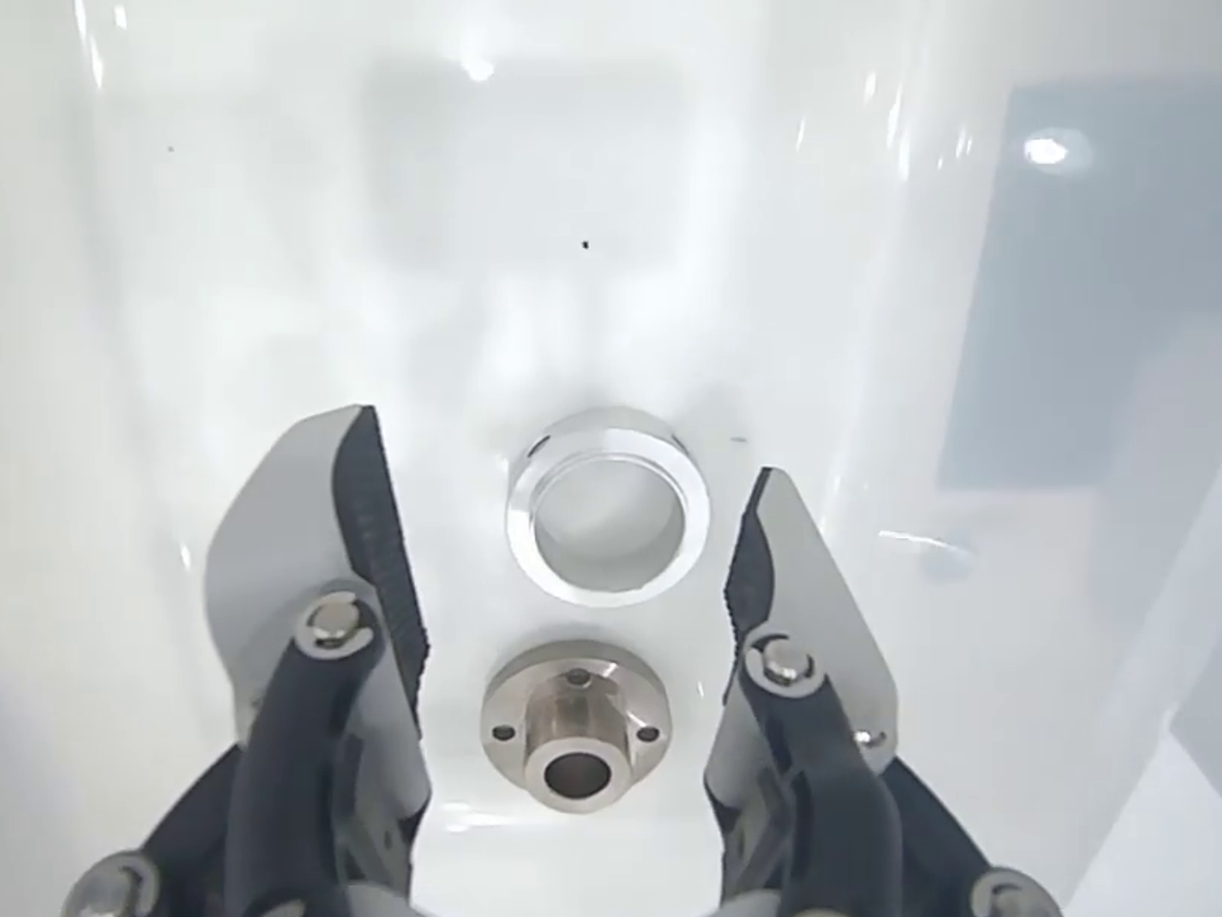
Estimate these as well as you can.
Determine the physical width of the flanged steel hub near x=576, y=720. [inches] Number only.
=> 2.2
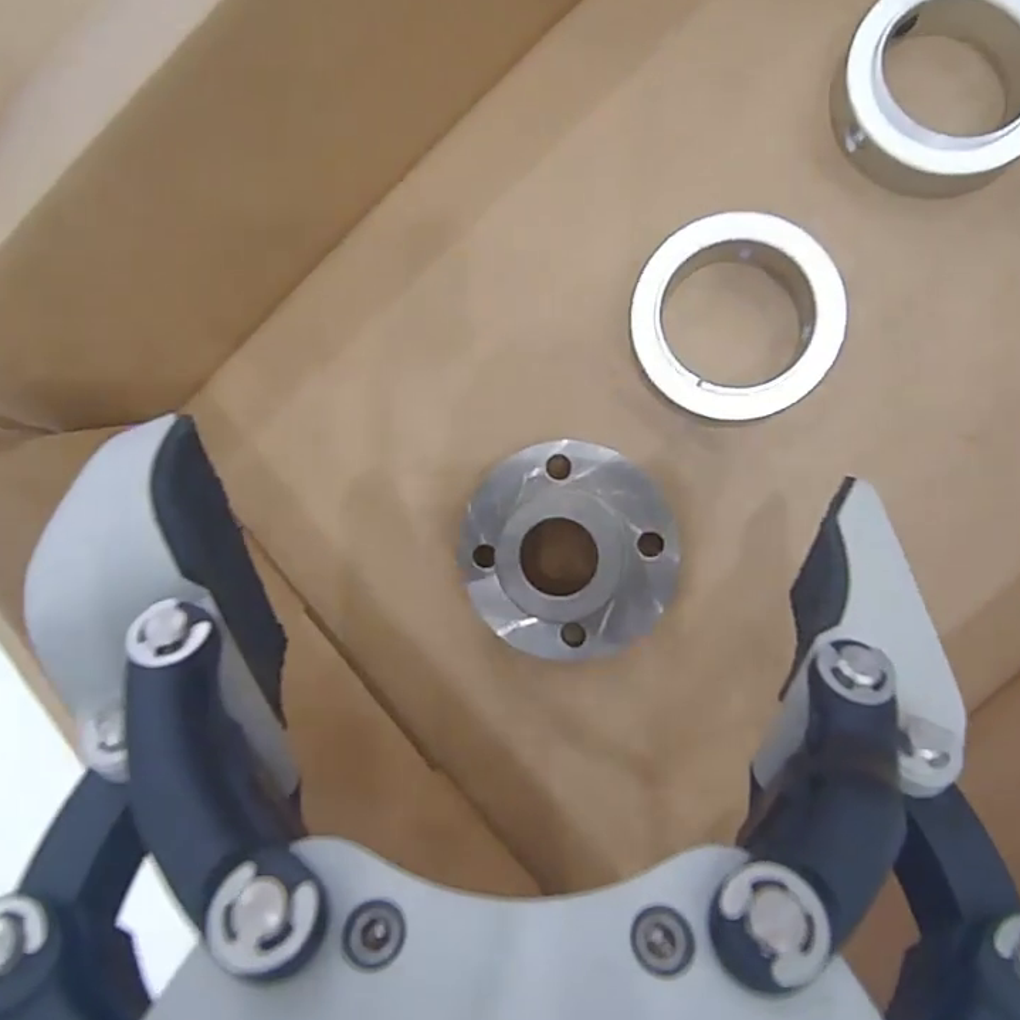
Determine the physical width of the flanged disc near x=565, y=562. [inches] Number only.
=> 2.1
